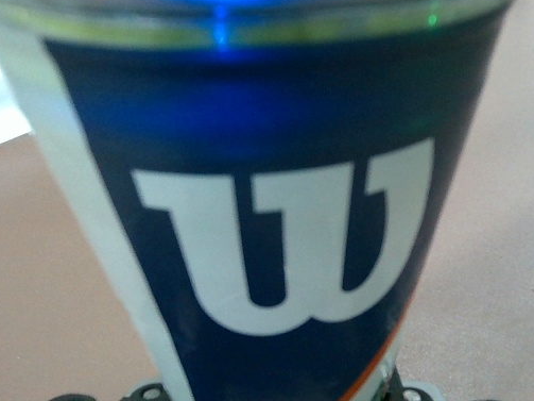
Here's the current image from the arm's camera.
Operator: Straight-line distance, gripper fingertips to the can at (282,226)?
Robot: 11.2 centimetres
